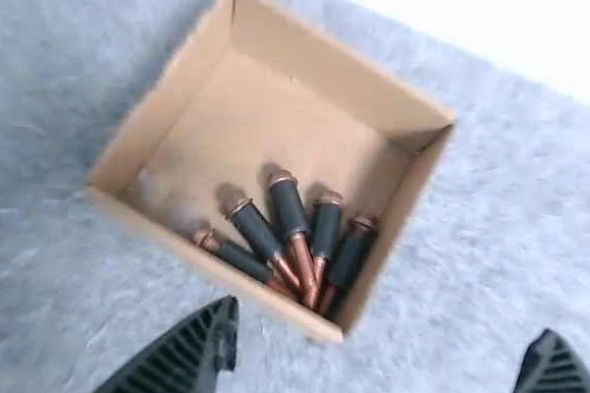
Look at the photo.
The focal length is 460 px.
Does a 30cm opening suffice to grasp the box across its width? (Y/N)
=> Y
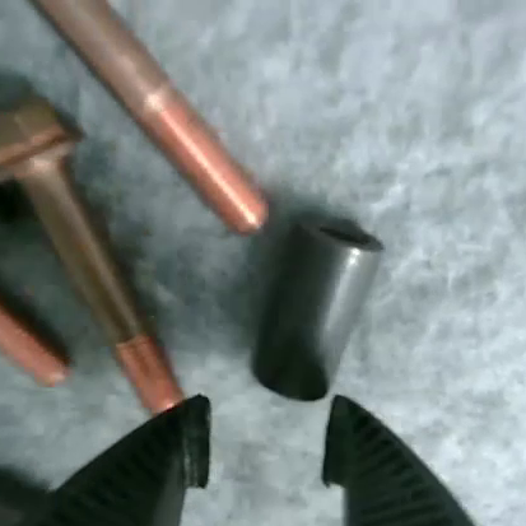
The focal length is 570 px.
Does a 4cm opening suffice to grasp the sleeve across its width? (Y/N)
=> Y
